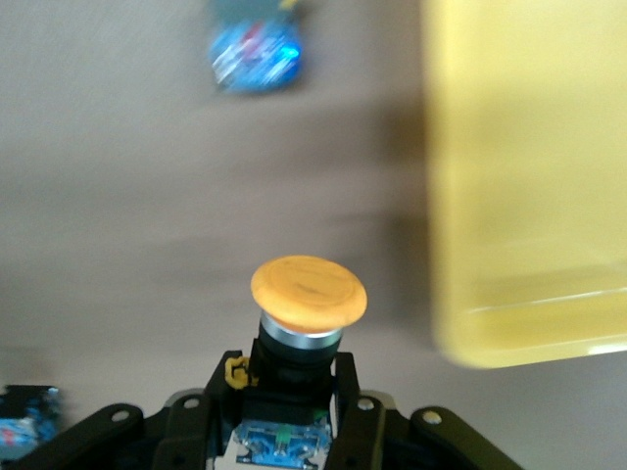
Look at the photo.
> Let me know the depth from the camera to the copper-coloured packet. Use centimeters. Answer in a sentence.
This image doesn't seem to have a copper-coloured packet in it.
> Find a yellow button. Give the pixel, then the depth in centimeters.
(309, 294), 12.5 cm
